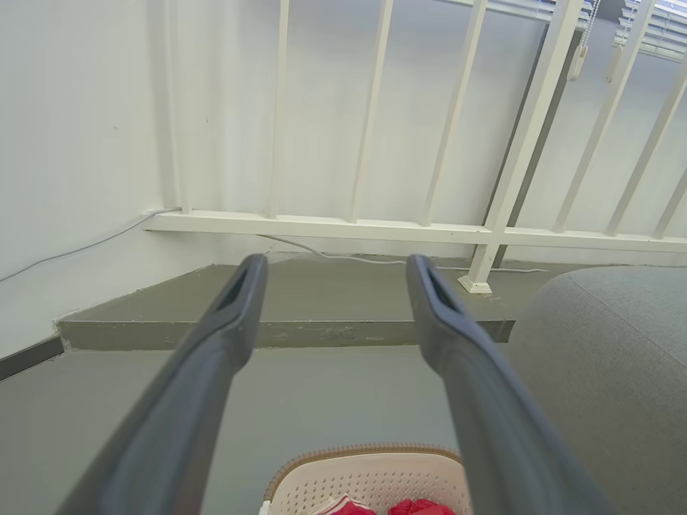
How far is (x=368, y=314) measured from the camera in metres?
0.850

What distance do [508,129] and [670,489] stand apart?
0.924m

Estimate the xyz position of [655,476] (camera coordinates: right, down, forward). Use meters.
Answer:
(0.384, 0.269, 0.433)

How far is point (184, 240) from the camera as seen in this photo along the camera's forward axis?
84.5 centimetres

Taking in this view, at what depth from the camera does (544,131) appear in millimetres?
1027

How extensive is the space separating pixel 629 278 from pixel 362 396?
51.6 centimetres

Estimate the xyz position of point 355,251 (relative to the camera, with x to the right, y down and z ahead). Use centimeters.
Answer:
(3.6, -2.0, 112.0)

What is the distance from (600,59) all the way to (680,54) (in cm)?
18.7

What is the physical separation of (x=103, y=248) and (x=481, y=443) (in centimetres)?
80.6

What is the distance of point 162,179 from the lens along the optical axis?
73.5cm

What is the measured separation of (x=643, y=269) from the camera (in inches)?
24.89

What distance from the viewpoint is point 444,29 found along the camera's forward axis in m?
0.887

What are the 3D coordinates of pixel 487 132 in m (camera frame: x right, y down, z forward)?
(0.427, -0.372, 1.049)

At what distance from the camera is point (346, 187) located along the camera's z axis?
3.471 feet

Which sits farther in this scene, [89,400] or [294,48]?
[294,48]

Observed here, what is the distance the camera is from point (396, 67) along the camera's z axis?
91.8 centimetres

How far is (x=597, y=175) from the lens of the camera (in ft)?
3.309

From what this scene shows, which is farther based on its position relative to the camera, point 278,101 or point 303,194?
point 303,194

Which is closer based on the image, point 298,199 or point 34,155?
point 34,155

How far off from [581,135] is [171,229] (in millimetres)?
1154

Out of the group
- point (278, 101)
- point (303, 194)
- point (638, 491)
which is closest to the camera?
point (638, 491)

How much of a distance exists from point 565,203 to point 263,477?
38.70 inches

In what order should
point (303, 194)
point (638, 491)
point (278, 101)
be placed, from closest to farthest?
point (638, 491)
point (278, 101)
point (303, 194)
